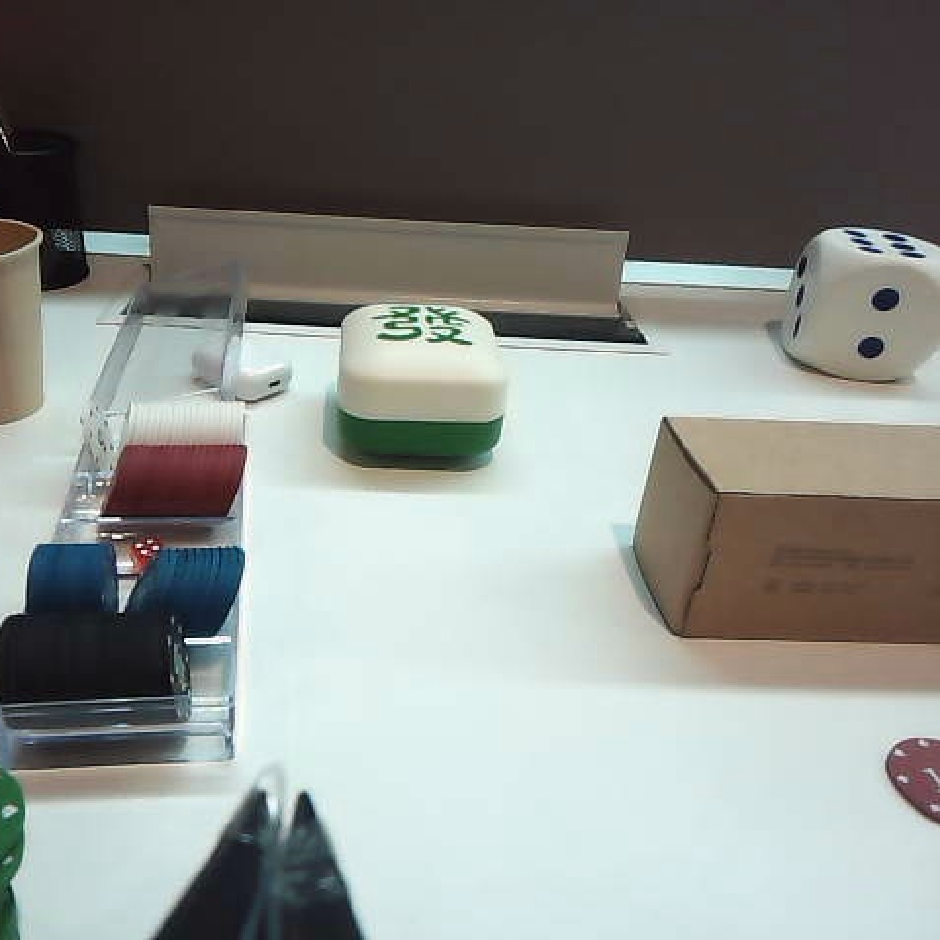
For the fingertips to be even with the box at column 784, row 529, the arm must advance 8.5 in.
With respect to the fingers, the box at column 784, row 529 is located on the right.
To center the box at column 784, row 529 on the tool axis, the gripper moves 6.4 in right and 3.9 in down.
